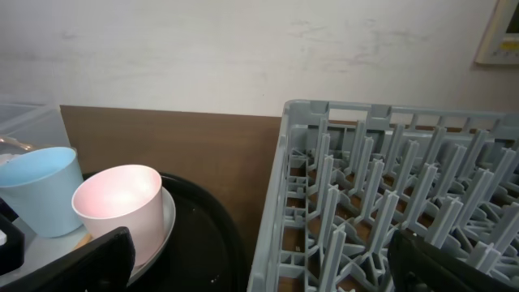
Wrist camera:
Operator: fingers to the light blue cup located at (27,185) how far
[inches] Just the number.
Robot: 10.5
Operator: distance gripper fingertips→the pink cup located at (117,197) in inches? Just the number.
Robot: 9.2
